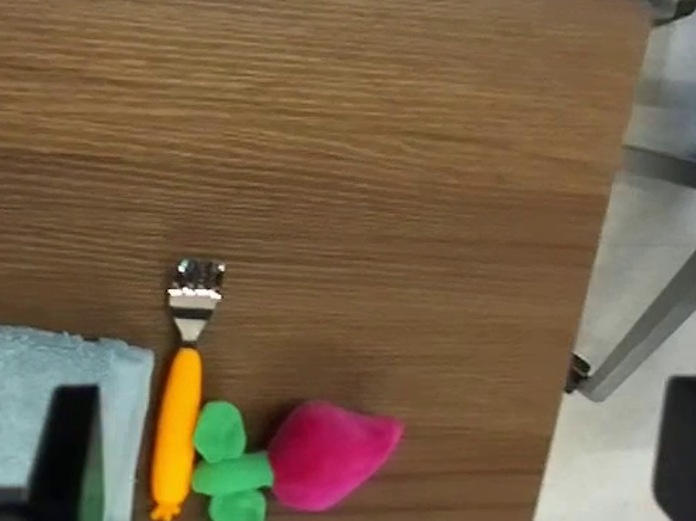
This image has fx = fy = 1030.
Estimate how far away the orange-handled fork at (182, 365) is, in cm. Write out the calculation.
Actual size ≈ 14.3 cm
Endpoints: (158, 519), (199, 260)
Size in the image = √((199 - 158)² + (519 - 260)²) = 262 px
Depth = focal length × actual size / size in the image = 1030 × 14.3 / 262 = 56.2 cm
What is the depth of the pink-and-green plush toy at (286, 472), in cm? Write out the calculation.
Actual size ≈ 9.5 cm
Endpoints: (193, 472), (374, 472)
Size in the image = 374 - 193 = 181 px
Depth = focal length × actual size / size in the image = 1030 × 9.5 / 181 = 54.1 cm
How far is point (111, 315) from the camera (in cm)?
52.1
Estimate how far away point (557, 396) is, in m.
0.601
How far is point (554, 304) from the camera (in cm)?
57.9
